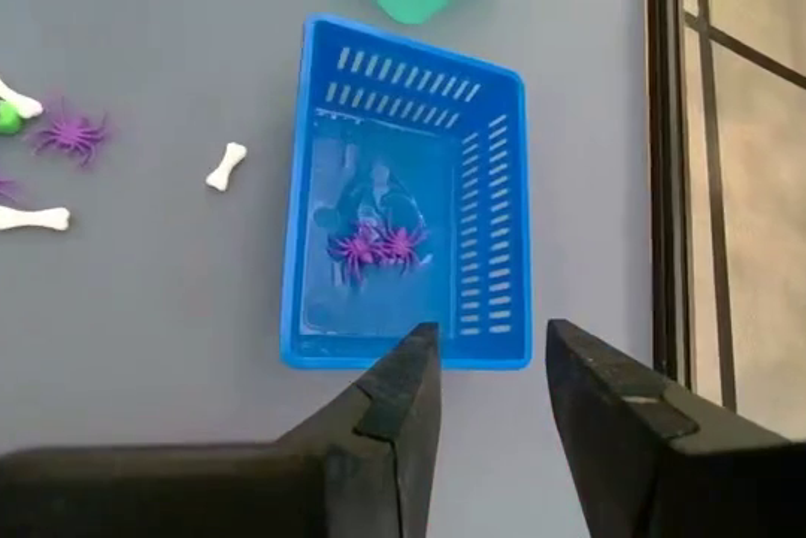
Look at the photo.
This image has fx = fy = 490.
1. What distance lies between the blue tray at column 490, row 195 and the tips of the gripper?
16.4 centimetres
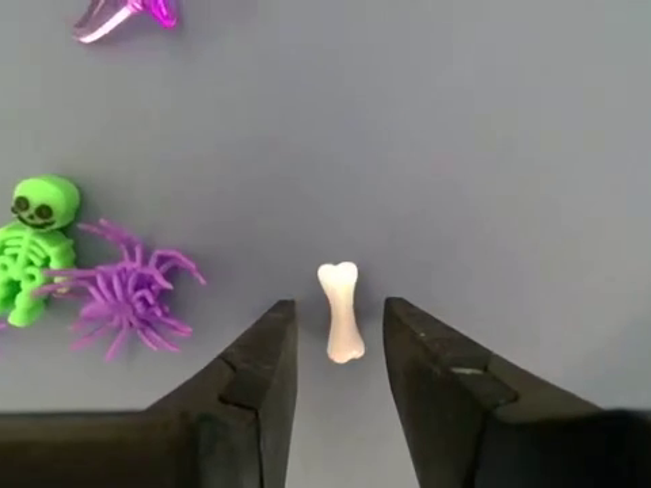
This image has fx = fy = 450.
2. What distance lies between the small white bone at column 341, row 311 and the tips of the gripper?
0.3 centimetres
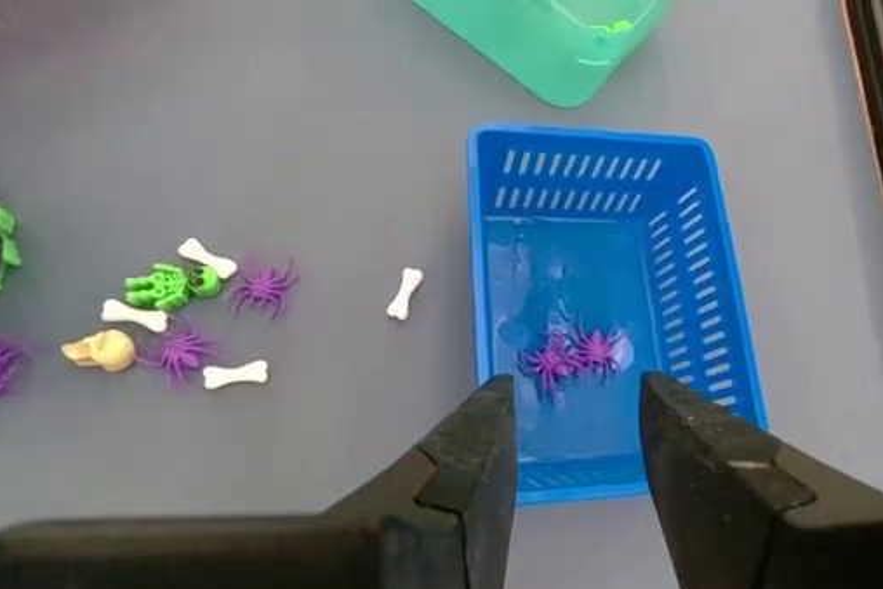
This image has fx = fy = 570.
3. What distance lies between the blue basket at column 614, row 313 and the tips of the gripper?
17.8 centimetres
